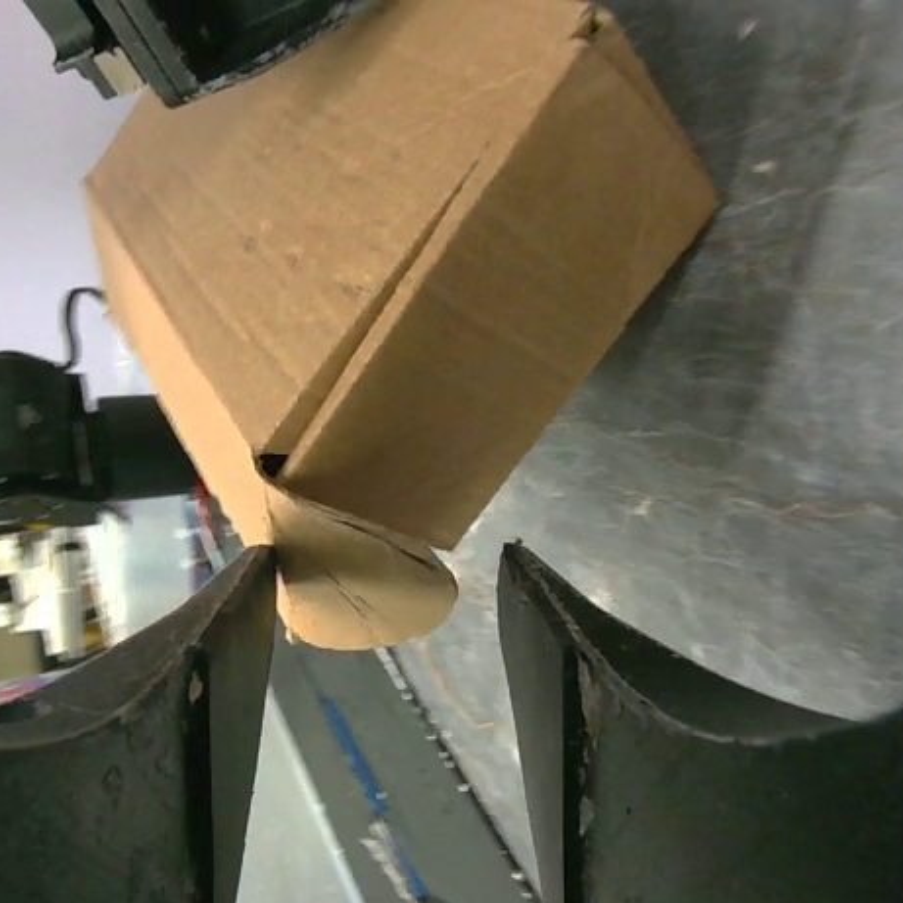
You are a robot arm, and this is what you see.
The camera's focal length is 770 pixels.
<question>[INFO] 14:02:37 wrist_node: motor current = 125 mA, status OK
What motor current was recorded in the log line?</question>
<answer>125 mA</answer>
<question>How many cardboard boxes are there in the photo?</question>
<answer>Just one.</answer>
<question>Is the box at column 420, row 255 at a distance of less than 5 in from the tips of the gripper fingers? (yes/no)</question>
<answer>Yes</answer>
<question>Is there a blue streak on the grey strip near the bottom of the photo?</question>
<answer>Yes, there is a blue streak on it.</answer>
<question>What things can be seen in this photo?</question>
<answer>A cardboard box, a grey scuffed surface, dark gripper fingers and some black equipment are in view.</answer>
